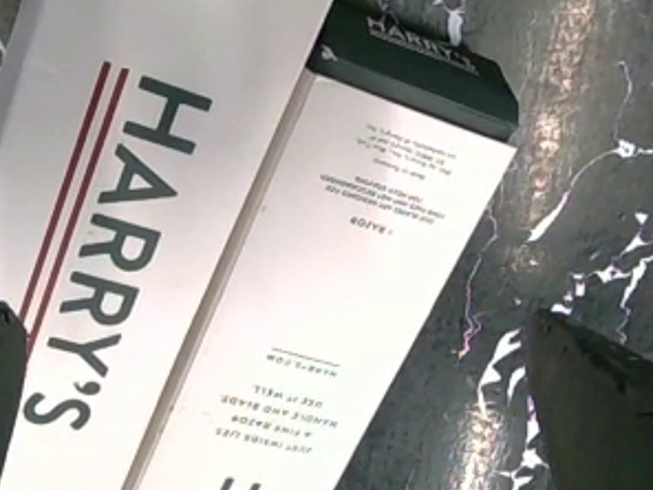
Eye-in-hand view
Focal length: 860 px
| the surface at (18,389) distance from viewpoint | 5.6 inches. |
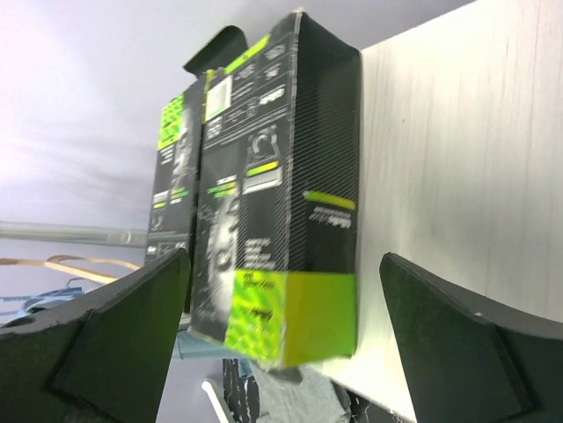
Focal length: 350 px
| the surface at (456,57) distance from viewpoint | 6.5 inches. |
